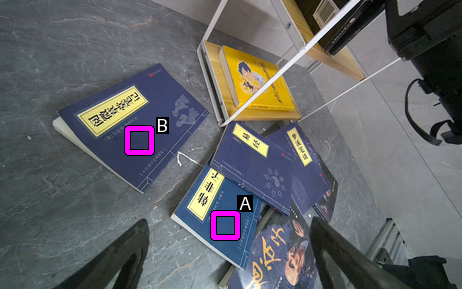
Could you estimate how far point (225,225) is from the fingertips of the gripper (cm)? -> 17.3
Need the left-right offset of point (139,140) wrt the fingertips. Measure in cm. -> left: 13.1
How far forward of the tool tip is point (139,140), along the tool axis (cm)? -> 15.1
